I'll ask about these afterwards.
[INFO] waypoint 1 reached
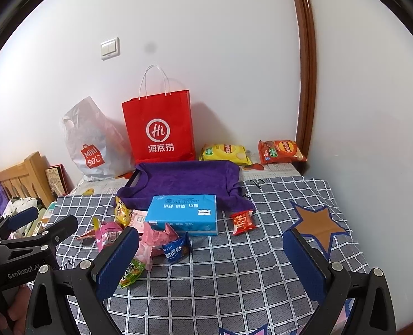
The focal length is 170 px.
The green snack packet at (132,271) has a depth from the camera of 25 centimetres.
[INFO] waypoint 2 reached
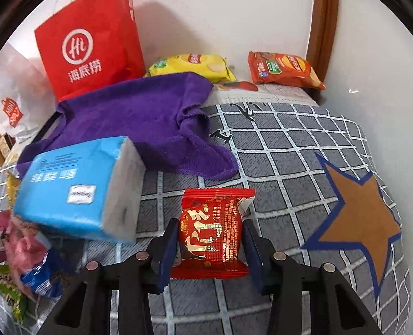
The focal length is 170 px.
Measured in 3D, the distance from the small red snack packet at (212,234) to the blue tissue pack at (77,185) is 11 centimetres.
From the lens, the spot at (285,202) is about 15 centimetres away.
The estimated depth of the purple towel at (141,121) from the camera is 24 centimetres.
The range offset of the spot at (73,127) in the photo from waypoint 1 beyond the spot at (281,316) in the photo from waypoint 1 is 26 centimetres.
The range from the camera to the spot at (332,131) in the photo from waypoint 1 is 50 centimetres.
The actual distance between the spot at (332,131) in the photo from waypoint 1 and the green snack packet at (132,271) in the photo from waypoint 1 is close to 72 centimetres.
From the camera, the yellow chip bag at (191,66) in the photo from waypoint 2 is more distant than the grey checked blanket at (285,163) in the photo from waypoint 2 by 13 centimetres.
